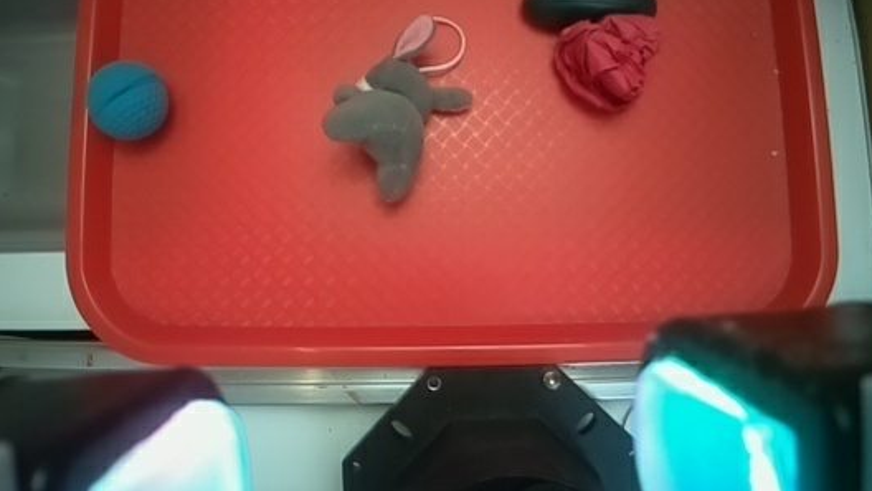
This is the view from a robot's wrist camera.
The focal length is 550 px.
Do you know how wide the ball at (127,100) is in cm?
=> 4.1
How far from the camera would you say the tray at (438,286) is in cm?
=> 30.3
What is the depth value of the ball at (127,100) in cm?
=> 28.4
